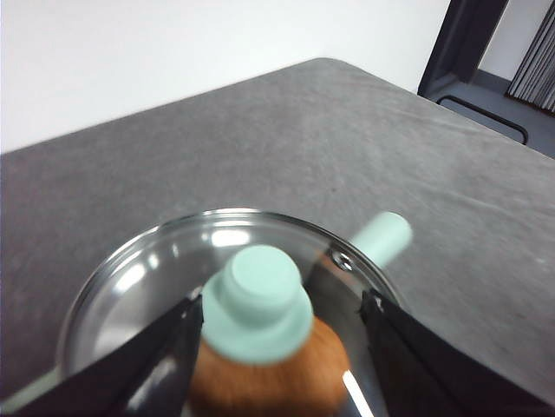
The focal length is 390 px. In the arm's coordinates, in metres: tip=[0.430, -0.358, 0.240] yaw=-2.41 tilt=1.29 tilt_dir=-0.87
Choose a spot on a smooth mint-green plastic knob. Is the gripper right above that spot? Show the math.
Smooth mint-green plastic knob: at (257, 307)
Spot straight below the gripper: (273, 385)
Offset right in the image ≈ -0.009 m
Offset up in the image ≈ 0.016 m
Image right, in the arm's axes = (cos(yaw), sin(yaw)) = (cos(-2.41), sin(-2.41)) = (-0.744, -0.668)
Image up, in the arm's axes = (-sin(yaw), cos(yaw)) = (0.668, -0.744)
Move = offset right · image right + offset up · image up = -0.009 · (-0.744, -0.668) + 0.016 · (0.668, -0.744) = (0.017, -0.006) m
New position = tip + move = (0.430, -0.358) + (0.017, -0.006) = (0.447, -0.364) m
Length of the move = √(0.017² + (-0.006)²) = 0.018 m
Lined up (within 0.02 m)? 0.018 < 0.02, so yes
